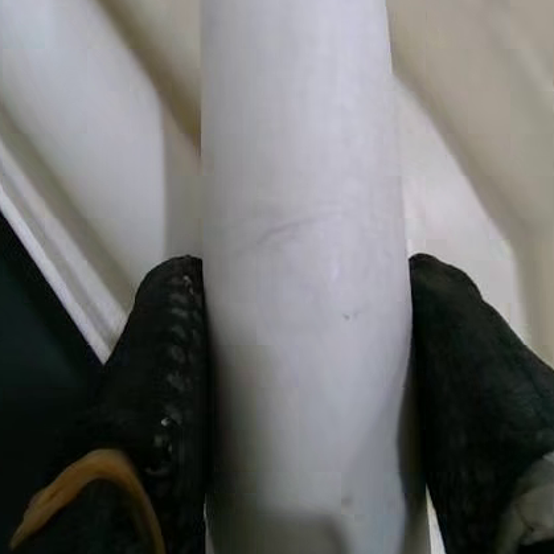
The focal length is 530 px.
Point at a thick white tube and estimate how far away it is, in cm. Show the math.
Location: (304, 251)
Opposite edges: (206, 269), (406, 265)
Apparent size = √((406 − 206)² + (269 − 265)²) = 200 px
True size ≈ 2.9 cm
Distance from the camera = focal length × true size / apparent size = 530 × 2.9 / 200 = 7.7 cm
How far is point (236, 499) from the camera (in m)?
0.070
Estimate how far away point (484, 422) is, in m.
0.060
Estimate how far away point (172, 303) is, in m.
0.075
